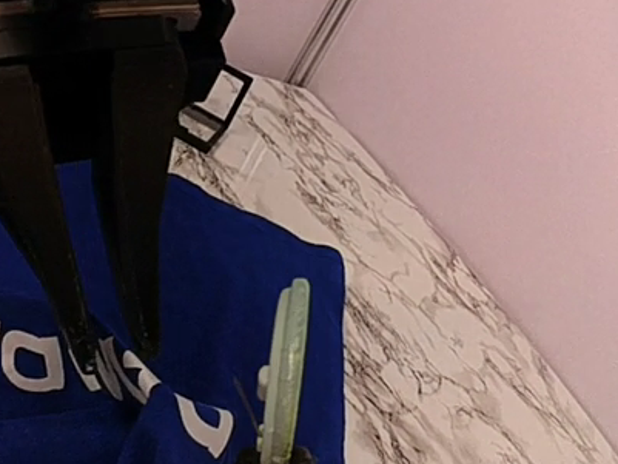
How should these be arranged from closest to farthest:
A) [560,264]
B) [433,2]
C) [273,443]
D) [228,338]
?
[273,443] < [228,338] < [560,264] < [433,2]

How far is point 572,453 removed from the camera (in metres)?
0.458

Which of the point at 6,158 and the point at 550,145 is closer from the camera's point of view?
the point at 6,158

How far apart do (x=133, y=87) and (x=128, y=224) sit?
3.4 cm

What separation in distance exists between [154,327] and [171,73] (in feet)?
0.214

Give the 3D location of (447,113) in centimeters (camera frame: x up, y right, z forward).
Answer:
(16.4, 19.6, 70.9)

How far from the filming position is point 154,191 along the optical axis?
0.411ft

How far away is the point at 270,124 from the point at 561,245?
0.408 meters

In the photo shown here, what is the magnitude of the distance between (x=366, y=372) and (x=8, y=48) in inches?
14.08

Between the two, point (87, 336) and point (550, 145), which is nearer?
point (87, 336)

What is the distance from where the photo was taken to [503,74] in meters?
0.645

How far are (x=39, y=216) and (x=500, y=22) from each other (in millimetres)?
688

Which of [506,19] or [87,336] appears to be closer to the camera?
[87,336]

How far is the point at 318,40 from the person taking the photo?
2.887 ft

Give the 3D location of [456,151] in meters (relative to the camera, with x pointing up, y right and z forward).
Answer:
(0.108, 0.204, 0.698)

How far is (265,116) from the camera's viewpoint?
2.322ft

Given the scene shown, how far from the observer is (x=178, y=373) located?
1.001 ft

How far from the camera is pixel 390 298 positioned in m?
0.508

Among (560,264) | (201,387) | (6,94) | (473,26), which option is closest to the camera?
(6,94)

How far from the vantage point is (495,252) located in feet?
2.126

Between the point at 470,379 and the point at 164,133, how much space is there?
1.395ft

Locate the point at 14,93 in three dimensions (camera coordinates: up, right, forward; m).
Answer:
(0.031, -0.068, 0.105)

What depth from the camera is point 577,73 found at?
57.0 cm
